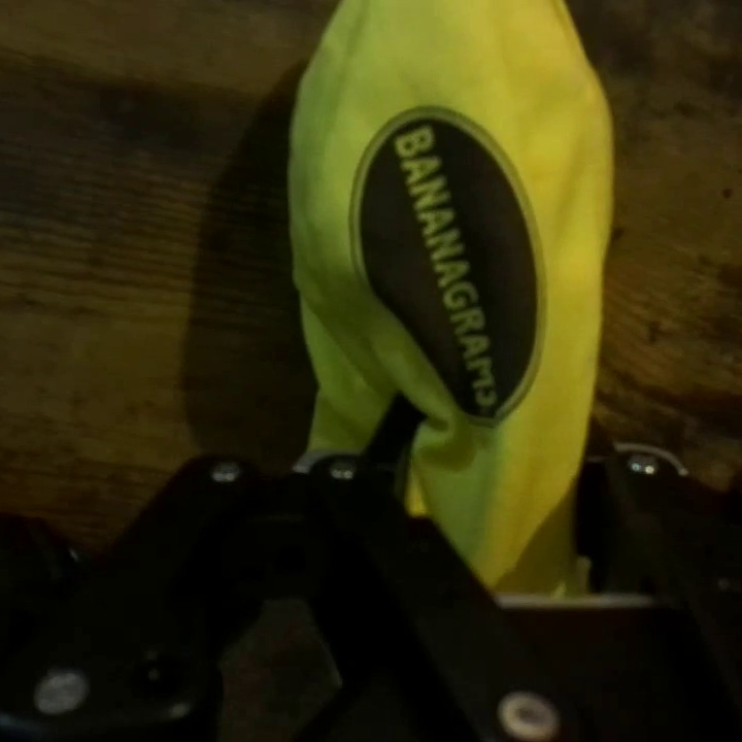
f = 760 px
Input: How broad is the black oval label (mm)?
Output: Maybe 28 mm.
Input: Estimate how far the yellow fabric pouch at <449, 168> lies from the black oval label at <441, 214> in the physical scene. (in mm)
Output: That's roughly 8 mm.
Input: How long is the black oval label physically (mm)?
Output: It's 45 mm long.
Input: what depth is the yellow fabric pouch at
(in mm)
Output: 124 mm from the camera.
